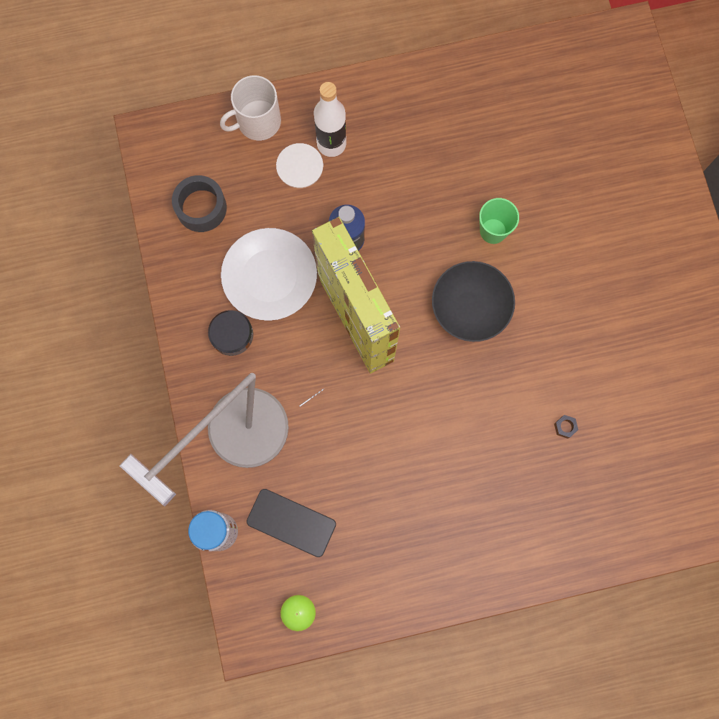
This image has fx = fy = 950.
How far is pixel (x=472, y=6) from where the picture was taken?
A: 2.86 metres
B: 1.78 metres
A
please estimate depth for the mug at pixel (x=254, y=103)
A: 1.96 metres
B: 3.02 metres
A
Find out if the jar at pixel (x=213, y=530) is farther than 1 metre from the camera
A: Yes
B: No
A
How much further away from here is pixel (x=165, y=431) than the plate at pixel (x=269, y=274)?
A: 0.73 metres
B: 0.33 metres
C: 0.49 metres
A
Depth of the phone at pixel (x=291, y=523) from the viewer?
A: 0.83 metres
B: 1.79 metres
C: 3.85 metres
B
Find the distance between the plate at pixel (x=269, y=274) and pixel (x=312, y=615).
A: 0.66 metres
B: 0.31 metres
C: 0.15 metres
A
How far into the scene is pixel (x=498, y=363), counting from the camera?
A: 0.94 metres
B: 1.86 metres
B
